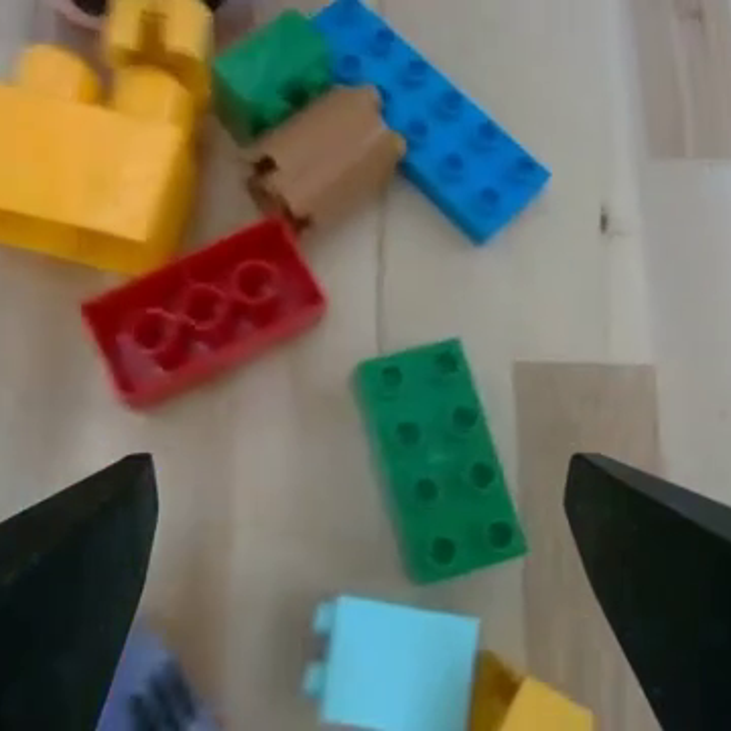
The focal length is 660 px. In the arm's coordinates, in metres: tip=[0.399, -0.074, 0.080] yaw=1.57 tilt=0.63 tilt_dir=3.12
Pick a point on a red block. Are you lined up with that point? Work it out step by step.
Red block: at (202, 307)
Going straight down, the gripper lands at: (345, 520)
Gap right in the image ≈ -0.041 m
Gap up in the image ≈ 0.060 m
Image right, in the arm's axes = (cos(yaw), sin(yaw)) = (cos(1.57), sin(1.57)) = (0.001, 1.000)
Image up, in the arm's axes = (-sin(yaw), cos(yaw)) = (-1.000, 0.001)
Move = gap right × image right + gap up × image up = -0.041 × (0.001, 1.000) + 0.060 × (-1.000, 0.001) = (-0.060, -0.041) m
New position = tip + move = (0.399, -0.074) + (-0.060, -0.041) = (0.339, -0.115) m
Length of the move = √((-0.060)² + (-0.041)²) = 0.073 m
Lined up (within 0.02 m)? 0.073 ≥ 0.02, so no
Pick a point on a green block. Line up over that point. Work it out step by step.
Green block: at (441, 457)
Going straight down, the gripper lands at: (345, 520)
Gap right in the image ≈ 0.026 m
Gap up in the image ≈ 0.016 m
Image right, in the arm's axes = (cos(yaw), sin(yaw)) = (cos(1.57), sin(1.57)) = (0.001, 1.000)
Image up, in the arm's axes = (-sin(yaw), cos(yaw)) = (-1.000, 0.001)
Move = gap right × image right + gap up × image up = 0.026 × (0.001, 1.000) + 0.016 × (-1.000, 0.001) = (-0.016, 0.026) m
New position = tip + move = (0.399, -0.074) + (-0.016, 0.026) = (0.383, -0.048) m
Length of the move = √((-0.016)² + 0.026²) = 0.031 m
Lined up before moving (within 0.02 m)? 0.031 ≥ 0.02, so no
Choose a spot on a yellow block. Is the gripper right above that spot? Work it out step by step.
Yellow block: at (72, 165)
Going straight down, the gripper lands at: (345, 520)
Gap right in the image ≈ -0.077 m
Gap up in the image ≈ 0.096 m
Image right, in the arm's axes = (cos(yaw), sin(yaw)) = (cos(1.57), sin(1.57)) = (0.001, 1.000)
Image up, in the arm's axes = (-sin(yaw), cos(yaw)) = (-1.000, 0.001)
Move = gap right × image right + gap up × image up = -0.077 × (0.001, 1.000) + 0.096 × (-1.000, 0.001) = (-0.096, -0.077) m
New position = tip + move = (0.399, -0.074) + (-0.096, -0.077) = (0.303, -0.151) m
Length of the move = √((-0.096)² + (-0.077)²) = 0.123 m
Lined up (within 0.02 m)? 0.123 ≥ 0.02, so no
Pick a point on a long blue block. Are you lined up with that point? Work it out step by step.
Long blue block: at (437, 116)
Going straight down, the gripper lands at: (345, 520)
Gap right in the image ≈ 0.032 m
Gap up in the image ≈ 0.129 m
Image right, in the arm's axes = (cos(yaw), sin(yaw)) = (cos(1.57), sin(1.57)) = (0.001, 1.000)
Image up, in the arm's axes = (-sin(yaw), cos(yaw)) = (-1.000, 0.001)
Move = gap right × image right + gap up × image up = 0.032 × (0.001, 1.000) + 0.129 × (-1.000, 0.001) = (-0.129, 0.032) m
New position = tip + move = (0.399, -0.074) + (-0.129, 0.032) = (0.270, -0.042) m
Length of the move = √((-0.129)² + 0.032²) = 0.133 m
Lined up (within 0.02 m)? 0.133 ≥ 0.02, so no
